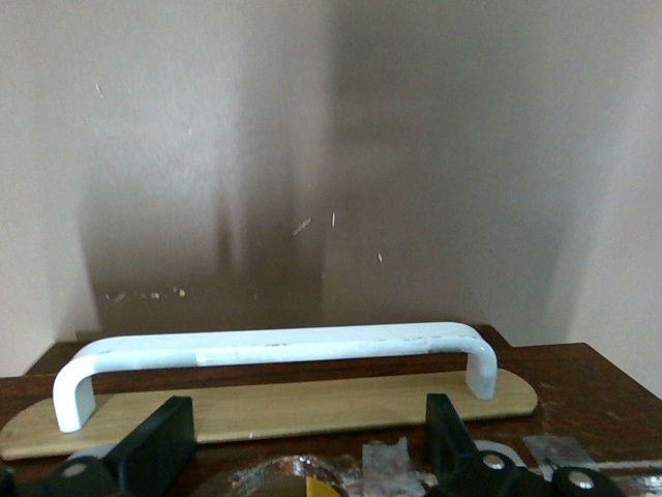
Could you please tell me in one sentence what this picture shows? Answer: A white bar handle on a pale wooden board rests on a dark brown wooden surface, with black gripper parts in the foreground.
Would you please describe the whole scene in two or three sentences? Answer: A long handle with bent ends stands on a light wooden strip with rounded ends, which lies on a dark wooden surface. Behind it is a plain greyish wall-like surface with shadows and a few small scuffs. Gripper parts and some clear tape are visible along the bottom edge.
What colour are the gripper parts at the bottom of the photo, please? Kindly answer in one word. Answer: Black
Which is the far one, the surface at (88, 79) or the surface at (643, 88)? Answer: In this photo, of the surface at (88, 79) and the surface at (643, 88), the more distant one is the surface at (643, 88).
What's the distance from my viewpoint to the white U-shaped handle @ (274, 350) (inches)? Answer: The distance between the lens and the white U-shaped handle @ (274, 350) is 6.6 inches.
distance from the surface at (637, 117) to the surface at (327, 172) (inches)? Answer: Going straight from the surface at (637, 117) to the surface at (327, 172) covers 9.1 inches.
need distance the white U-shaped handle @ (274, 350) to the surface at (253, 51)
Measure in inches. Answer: The Euclidean distance from the white U-shaped handle @ (274, 350) to the surface at (253, 51) measures 7.3 inches.
